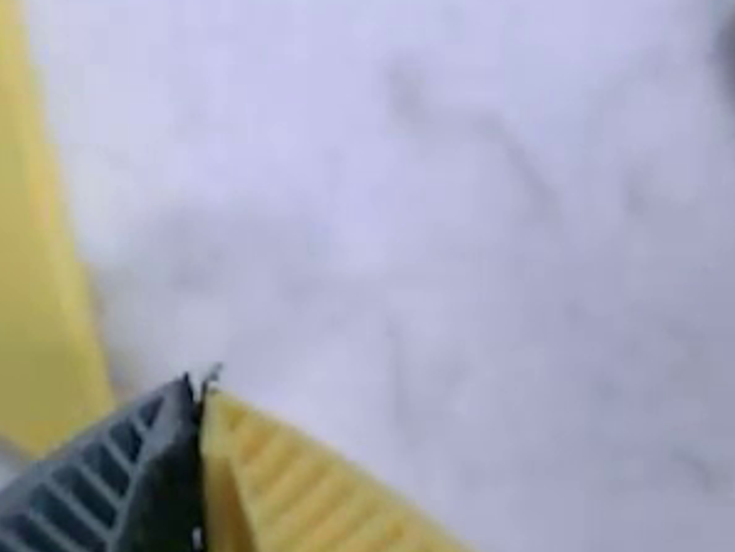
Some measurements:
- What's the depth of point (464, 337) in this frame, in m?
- 0.143 m
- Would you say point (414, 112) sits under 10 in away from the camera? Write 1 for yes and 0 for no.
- 1
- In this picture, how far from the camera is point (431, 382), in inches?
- 5.7 in
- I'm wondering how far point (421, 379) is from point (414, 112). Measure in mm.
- 34 mm
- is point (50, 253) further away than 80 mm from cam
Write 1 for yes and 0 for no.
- 1
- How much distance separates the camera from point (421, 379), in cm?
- 14.4 cm
